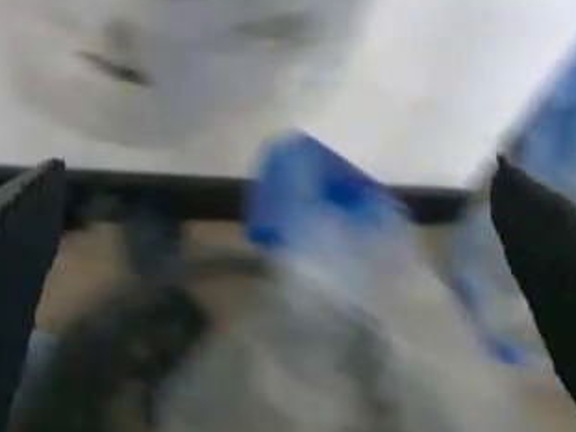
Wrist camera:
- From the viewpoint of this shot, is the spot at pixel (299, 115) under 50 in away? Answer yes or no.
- Yes.
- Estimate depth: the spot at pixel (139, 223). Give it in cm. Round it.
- About 60 cm.
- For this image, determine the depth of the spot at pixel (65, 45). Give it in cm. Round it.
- The spot at pixel (65, 45) sits about 35 cm away.
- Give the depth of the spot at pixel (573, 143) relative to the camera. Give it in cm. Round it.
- 99 cm.
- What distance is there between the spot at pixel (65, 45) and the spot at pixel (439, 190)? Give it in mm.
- I get 606 mm.
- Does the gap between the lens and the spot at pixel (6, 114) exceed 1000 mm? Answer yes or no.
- No.
